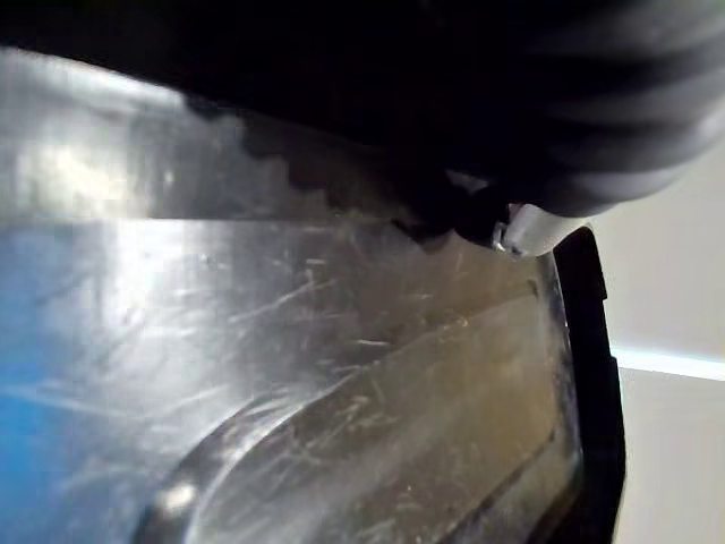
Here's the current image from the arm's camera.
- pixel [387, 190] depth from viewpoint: 88 millimeters
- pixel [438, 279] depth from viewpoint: 103 millimeters
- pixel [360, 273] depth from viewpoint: 84 millimeters
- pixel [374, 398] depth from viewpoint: 87 millimeters
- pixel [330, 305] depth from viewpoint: 79 millimeters
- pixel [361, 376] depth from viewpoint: 84 millimeters
